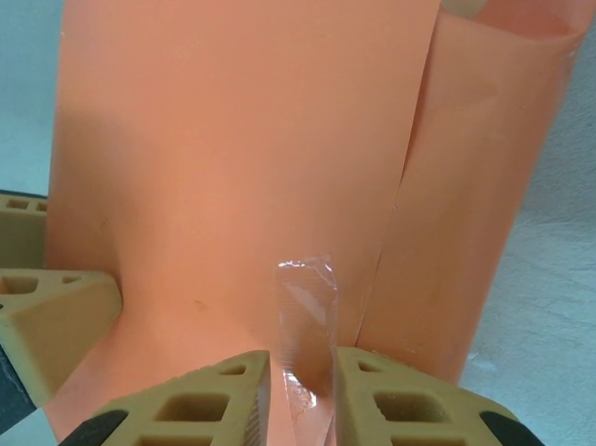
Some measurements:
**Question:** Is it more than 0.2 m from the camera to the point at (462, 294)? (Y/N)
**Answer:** N

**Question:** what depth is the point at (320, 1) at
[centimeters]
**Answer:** 9.3

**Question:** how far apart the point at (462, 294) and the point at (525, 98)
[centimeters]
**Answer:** 4.2

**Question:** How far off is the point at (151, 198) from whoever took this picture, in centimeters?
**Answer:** 12.8

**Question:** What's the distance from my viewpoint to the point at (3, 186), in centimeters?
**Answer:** 31.8

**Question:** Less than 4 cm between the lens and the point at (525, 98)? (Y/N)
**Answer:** N

